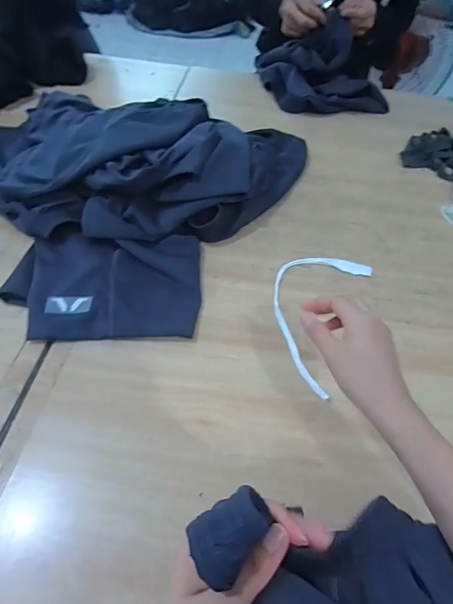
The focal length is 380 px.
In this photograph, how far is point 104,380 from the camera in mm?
440

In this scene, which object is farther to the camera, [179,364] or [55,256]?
[55,256]

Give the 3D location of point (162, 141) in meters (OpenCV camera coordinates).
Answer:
(-0.101, -0.250, 0.592)

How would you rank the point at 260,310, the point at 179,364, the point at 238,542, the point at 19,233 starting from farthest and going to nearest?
the point at 19,233, the point at 260,310, the point at 179,364, the point at 238,542

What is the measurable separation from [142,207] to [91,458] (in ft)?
1.163

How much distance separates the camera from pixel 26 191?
56.9cm

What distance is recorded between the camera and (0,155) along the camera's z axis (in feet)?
2.232

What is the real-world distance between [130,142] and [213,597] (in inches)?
22.81

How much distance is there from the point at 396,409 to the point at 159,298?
33.1cm

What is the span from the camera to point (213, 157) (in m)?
0.577

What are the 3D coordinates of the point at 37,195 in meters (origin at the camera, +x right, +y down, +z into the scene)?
(-0.286, -0.161, 0.573)

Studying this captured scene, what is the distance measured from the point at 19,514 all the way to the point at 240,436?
0.754 feet

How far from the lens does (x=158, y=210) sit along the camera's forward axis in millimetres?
571

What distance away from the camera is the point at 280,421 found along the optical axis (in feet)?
1.430

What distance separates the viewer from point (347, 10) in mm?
849

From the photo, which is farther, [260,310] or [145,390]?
[260,310]

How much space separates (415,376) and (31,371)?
1.579 feet

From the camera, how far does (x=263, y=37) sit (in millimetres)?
1187

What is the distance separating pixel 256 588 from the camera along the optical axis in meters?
0.215

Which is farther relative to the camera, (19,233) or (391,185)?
(391,185)

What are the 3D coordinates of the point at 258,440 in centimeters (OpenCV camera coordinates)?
(3.6, 15.5, 42.3)

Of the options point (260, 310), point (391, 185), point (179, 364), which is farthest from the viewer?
point (391, 185)

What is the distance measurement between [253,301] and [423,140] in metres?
0.573
